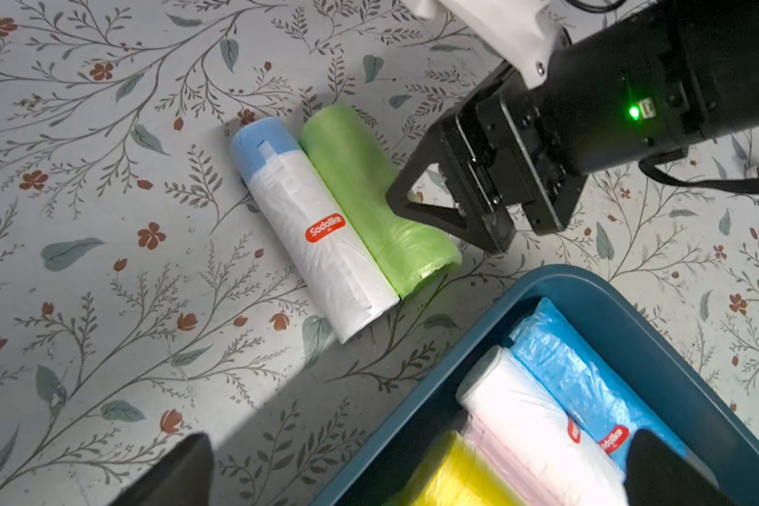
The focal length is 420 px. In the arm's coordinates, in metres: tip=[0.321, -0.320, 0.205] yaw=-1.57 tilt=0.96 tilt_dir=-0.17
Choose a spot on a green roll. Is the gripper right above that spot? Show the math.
Green roll: at (410, 249)
Going straight down, the gripper lands at: (358, 447)
Offset right in the image ≈ 0.030 m
Offset up in the image ≈ 0.105 m
Image right, in the arm's axes = (cos(yaw), sin(yaw)) = (cos(-1.57), sin(-1.57)) = (0.001, -1.000)
Image up, in the arm's axes = (-sin(yaw), cos(yaw)) = (1.000, 0.001)
Move = offset right × image right + offset up × image up = 0.030 × (0.001, -1.000) + 0.105 × (1.000, 0.001) = (0.105, -0.030) m
Goal = tip + move = (0.321, -0.320) + (0.105, -0.030) = (0.426, -0.350) m
Length of the move = √(0.105² + (-0.030)²) = 0.109 m
Lined up (within 0.02 m)? 0.109 ≥ 0.02, so no
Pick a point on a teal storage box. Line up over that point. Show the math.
Teal storage box: at (642, 357)
Going straight down, the gripper lands at: (358, 447)
Offset right in the image ≈ 0.180 m
Offset up in the image ≈ 0.046 m
Image right, in the arm's axes = (cos(yaw), sin(yaw)) = (cos(-1.57), sin(-1.57)) = (0.001, -1.000)
Image up, in the arm's axes = (-sin(yaw), cos(yaw)) = (1.000, 0.001)
Move = offset right × image right + offset up × image up = 0.180 × (0.001, -1.000) + 0.046 × (1.000, 0.001) = (0.046, -0.180) m
Goal = tip + move = (0.321, -0.320) + (0.046, -0.180) = (0.367, -0.500) m
Length of the move = √(0.046² + (-0.180)²) = 0.186 m
Lined up to begin with (within 0.02 m)? 0.186 ≥ 0.02, so no
